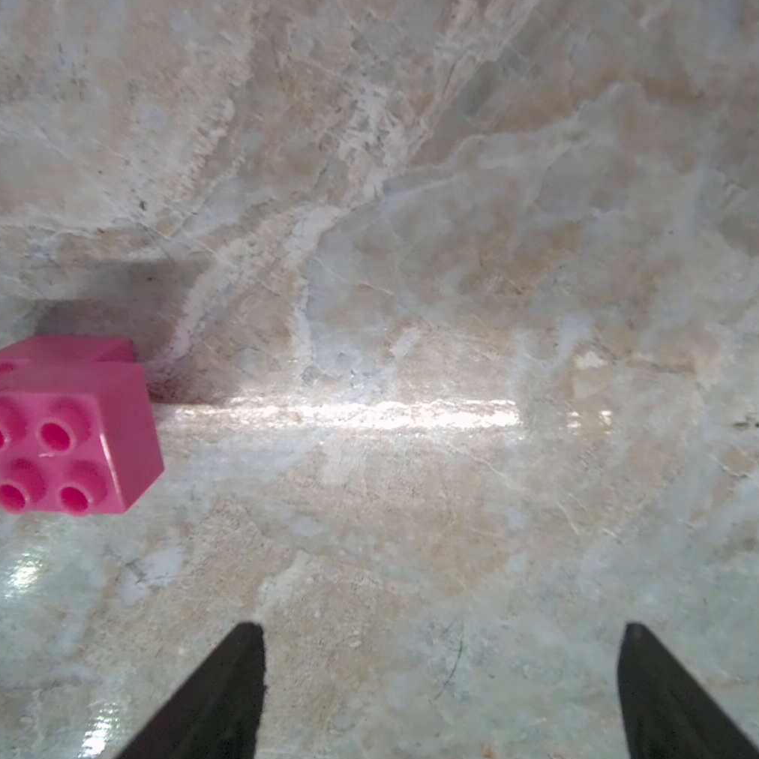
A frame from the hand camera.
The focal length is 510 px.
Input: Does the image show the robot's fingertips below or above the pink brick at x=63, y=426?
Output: Below.
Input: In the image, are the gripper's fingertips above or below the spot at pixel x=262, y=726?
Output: Above.
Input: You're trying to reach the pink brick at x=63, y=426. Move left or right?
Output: Left.
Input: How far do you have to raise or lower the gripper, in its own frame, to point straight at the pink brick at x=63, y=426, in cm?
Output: Up: 2.4 centimeters.
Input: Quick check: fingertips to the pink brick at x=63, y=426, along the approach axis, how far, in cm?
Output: About 3.4 centimeters.
